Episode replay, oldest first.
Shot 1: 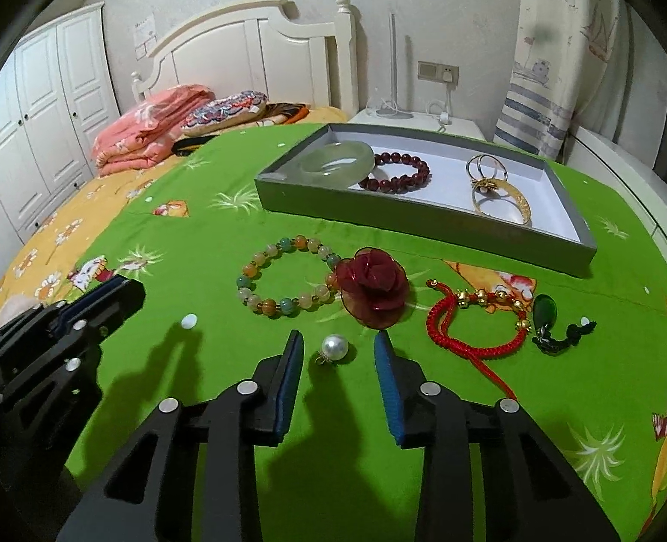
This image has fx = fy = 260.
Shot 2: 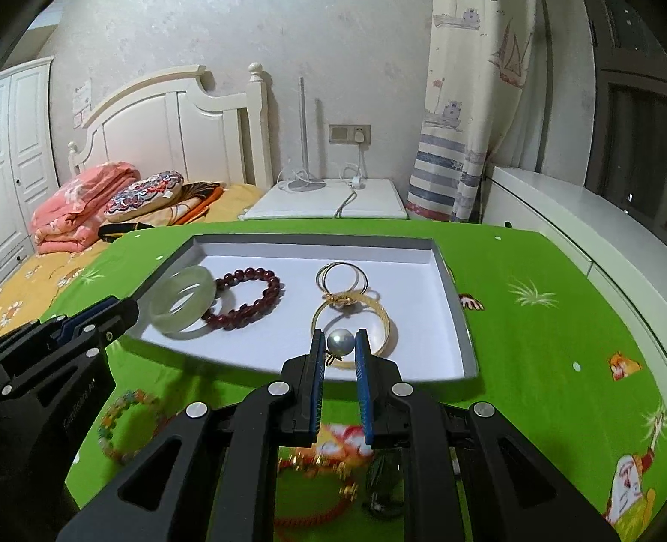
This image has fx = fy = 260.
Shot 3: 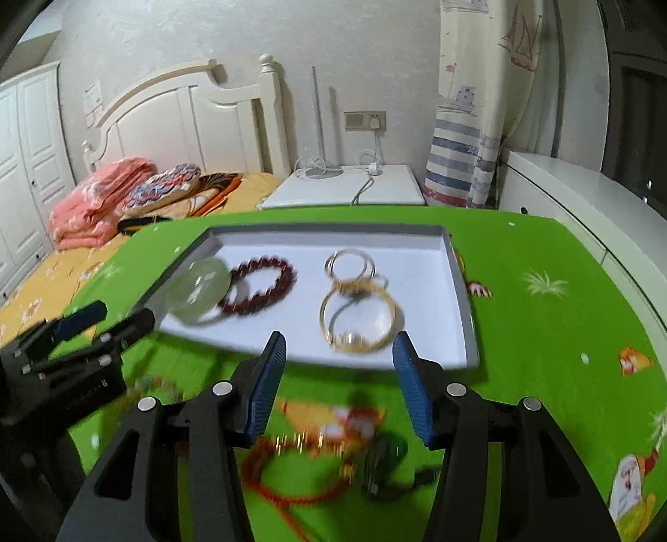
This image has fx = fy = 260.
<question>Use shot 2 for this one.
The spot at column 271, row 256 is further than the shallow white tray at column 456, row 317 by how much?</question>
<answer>The additional distance from the camera to the spot at column 271, row 256, beyond the shallow white tray at column 456, row 317, is 11.8 cm.</answer>
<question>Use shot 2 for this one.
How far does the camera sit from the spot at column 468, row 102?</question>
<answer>The z-distance from the camera to the spot at column 468, row 102 is 60.0 cm.</answer>
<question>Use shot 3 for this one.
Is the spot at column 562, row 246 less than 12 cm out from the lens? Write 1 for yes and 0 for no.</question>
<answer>0</answer>
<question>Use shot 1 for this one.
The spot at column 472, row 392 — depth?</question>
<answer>The spot at column 472, row 392 appears at a camera distance of 11.2 cm.</answer>
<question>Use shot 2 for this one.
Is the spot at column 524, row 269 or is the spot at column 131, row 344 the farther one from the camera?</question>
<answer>Between the spot at column 524, row 269 and the spot at column 131, row 344, the more distant from the lens is the spot at column 524, row 269.</answer>
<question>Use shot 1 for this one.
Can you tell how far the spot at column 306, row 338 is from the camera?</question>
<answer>Along the camera's viewing axis, the spot at column 306, row 338 is 14.4 cm out.</answer>
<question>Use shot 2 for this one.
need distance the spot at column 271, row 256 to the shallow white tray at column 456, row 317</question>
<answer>The spot at column 271, row 256 and the shallow white tray at column 456, row 317 are 20.8 cm apart.</answer>
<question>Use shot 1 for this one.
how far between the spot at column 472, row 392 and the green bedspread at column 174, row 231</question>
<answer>The estimated distance from the green bedspread at column 174, row 231 to the spot at column 472, row 392 is 27.8 cm.</answer>
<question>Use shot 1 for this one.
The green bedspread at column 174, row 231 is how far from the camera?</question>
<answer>Seen from the camera, the green bedspread at column 174, row 231 lies at a depth of 22.8 cm.</answer>
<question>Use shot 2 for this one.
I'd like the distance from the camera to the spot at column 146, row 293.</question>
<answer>The spot at column 146, row 293 lies at roughly 22.1 cm from the camera.</answer>
